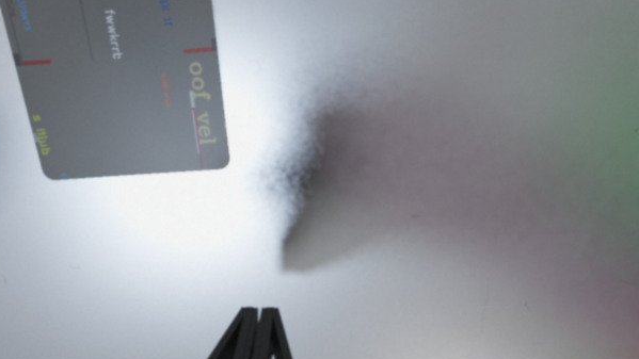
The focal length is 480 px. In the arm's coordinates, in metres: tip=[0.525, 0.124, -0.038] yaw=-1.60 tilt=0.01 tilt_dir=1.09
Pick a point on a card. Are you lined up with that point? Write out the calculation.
Card: pixel (117, 76)
Spot straight below the gripper: (269, 274)
Gap right in the image ~ -0.040 m
Gap up in the image ~ 0.057 m
Image right, in the arm's axes = (cos(yaw), sin(yaw)) = (cos(-1.60), sin(-1.60)) = (-0.029, -1.000)
Image up, in the arm's axes = (-sin(yaw), cos(yaw)) = (1.000, -0.029)
Move = gap right * image right + gap up * image up = -0.040 * (-0.029, -1.000) + 0.057 * (1.000, -0.029) = (0.058, 0.038) m
Target = tip + move = (0.525, 0.124) + (0.058, 0.038) = (0.583, 0.162) m
Length of the move = sqrt(0.058**2 + 0.038**2) = 0.069 m
Lined up (within 0.02 m)? 0.069 >= 0.02, so no
